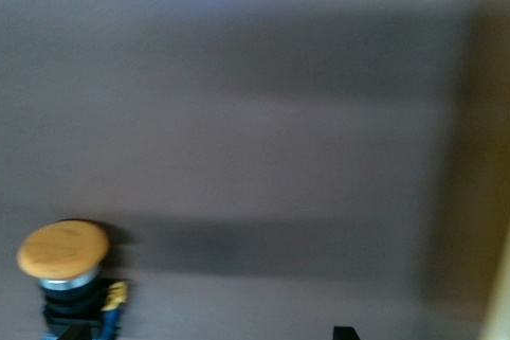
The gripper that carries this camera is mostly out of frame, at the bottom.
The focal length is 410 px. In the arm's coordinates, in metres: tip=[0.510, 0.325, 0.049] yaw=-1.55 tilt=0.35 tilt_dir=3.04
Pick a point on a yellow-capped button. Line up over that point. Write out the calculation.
Yellow-capped button: pixel (61, 250)
Going straight down, the gripper lands at: (226, 255)
Error right in the picture ~ -0.073 m
Error up in the picture ~ 0.019 m
Picture right, in the arm's axes = (cos(yaw), sin(yaw)) = (cos(-1.55), sin(-1.55)) = (0.021, -1.000)
Picture up, in the arm's axes = (-sin(yaw), cos(yaw)) = (1.000, 0.021)
Move = error right * picture right + error up * picture up = -0.073 * (0.021, -1.000) + 0.019 * (1.000, 0.021) = (0.017, 0.073) m
Goal = tip + move = (0.510, 0.325) + (0.017, 0.073) = (0.527, 0.398) m
Length of the move = sqrt(0.017**2 + 0.073**2) = 0.075 m
Lined up already (within 0.02 m)? 0.075 >= 0.02, so no
